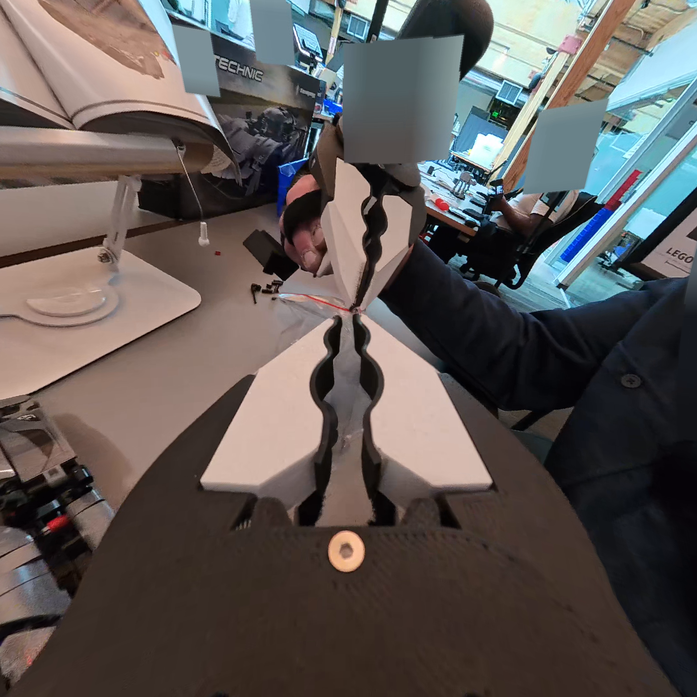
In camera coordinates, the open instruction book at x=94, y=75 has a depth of 0.209 metres.
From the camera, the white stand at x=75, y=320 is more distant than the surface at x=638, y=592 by 0.063 metres.
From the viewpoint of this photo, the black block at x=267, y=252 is 0.265 metres away.
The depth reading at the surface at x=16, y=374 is 0.248 metres.
